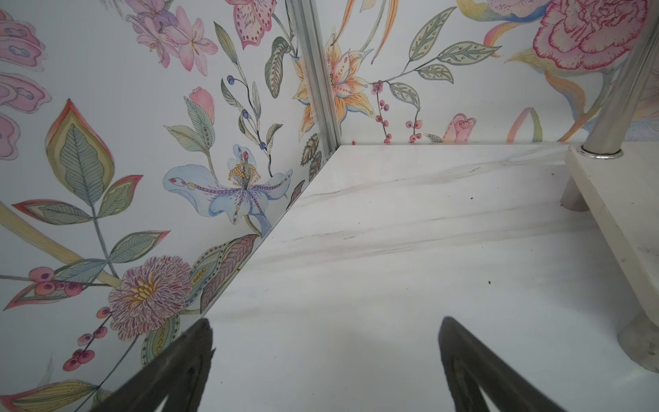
**Measured from the camera, is pixel column 305, row 32 farther than pixel column 105, row 279?**
yep

**Compute the norm of the vector from pixel column 305, row 32 to pixel column 160, row 387. In cm, please.**
They're about 52.6 cm apart.

**Work out how far pixel column 105, row 279 is from pixel column 87, row 224. In cm, please.**
I get 5.6 cm.

**Compute the depth of pixel column 160, row 387 in camera coordinates. In cm, please.**
The depth is 6.7 cm.

**Compute the depth of pixel column 87, row 224 in camera coordinates. In cm, please.**
It's roughly 22.0 cm from the lens.

**Give the depth of pixel column 75, row 206 relative to the camera. In cm, please.**
Around 21.2 cm.

